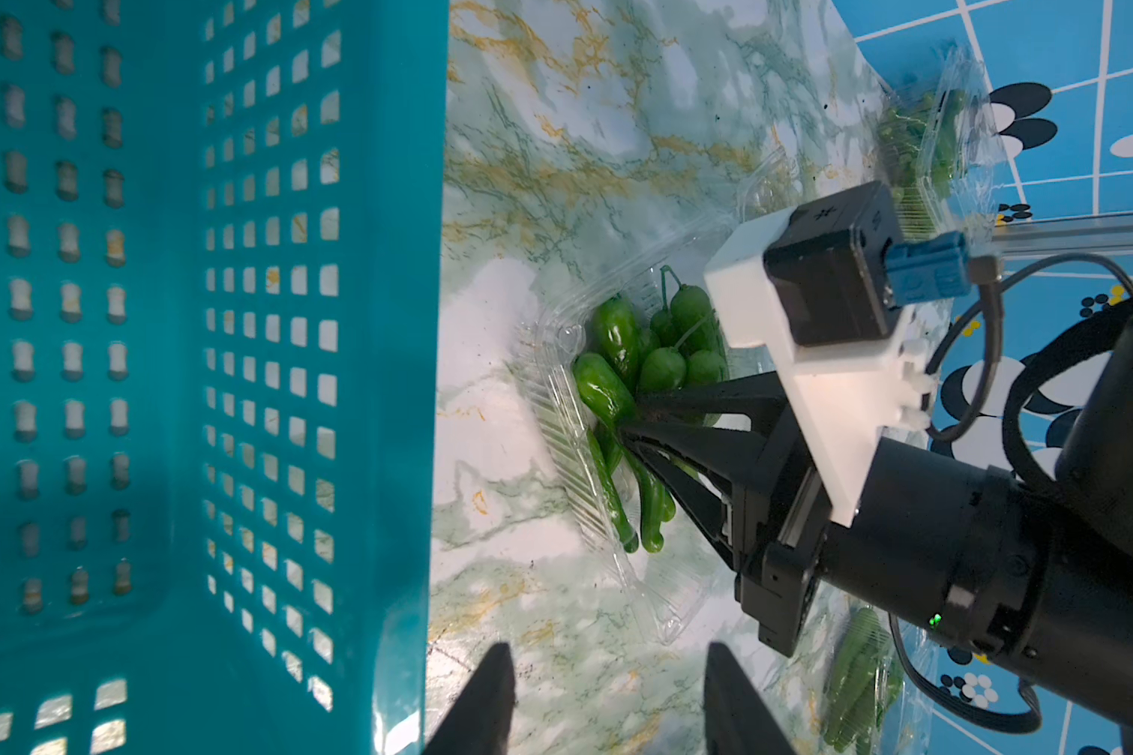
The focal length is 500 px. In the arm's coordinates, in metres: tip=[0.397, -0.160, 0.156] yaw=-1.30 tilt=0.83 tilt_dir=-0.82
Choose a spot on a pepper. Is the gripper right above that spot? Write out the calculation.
Pepper: at (617, 327)
Going straight down, the gripper lands at: (346, 495)
Gap right in the picture ~ 0.127 m
Gap up in the picture ~ 0.060 m
Picture right, in the arm's axes = (cos(yaw), sin(yaw)) = (cos(-1.30), sin(-1.30)) = (0.267, -0.964)
Picture up, in the arm's axes = (-sin(yaw), cos(yaw)) = (0.964, 0.267)
Move = gap right * picture right + gap up * picture up = 0.127 * (0.267, -0.964) + 0.060 * (0.964, 0.267) = (0.092, -0.106) m
Goal = tip + move = (0.397, -0.160) + (0.092, -0.106) = (0.489, -0.266) m
Length of the move = sqrt(0.092**2 + (-0.106)**2) = 0.140 m
Lined up (within 0.02 m)? 0.140 >= 0.02, so no
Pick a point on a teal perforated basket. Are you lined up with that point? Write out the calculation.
Teal perforated basket: at (148, 158)
Going straight down, the gripper lands at: (346, 495)
Gap right in the picture ~ -0.049 m
Gap up in the picture ~ 0.108 m
Picture right, in the arm's axes = (cos(yaw), sin(yaw)) = (cos(-1.30), sin(-1.30)) = (0.267, -0.964)
Picture up, in the arm's axes = (-sin(yaw), cos(yaw)) = (0.964, 0.267)
Move = gap right * picture right + gap up * picture up = -0.049 * (0.267, -0.964) + 0.108 * (0.964, 0.267) = (0.091, 0.076) m
Goal = tip + move = (0.397, -0.160) + (0.091, 0.076) = (0.488, -0.084) m
Length of the move = sqrt(0.091**2 + 0.076**2) = 0.119 m
Lined up (within 0.02 m)? 0.119 >= 0.02, so no
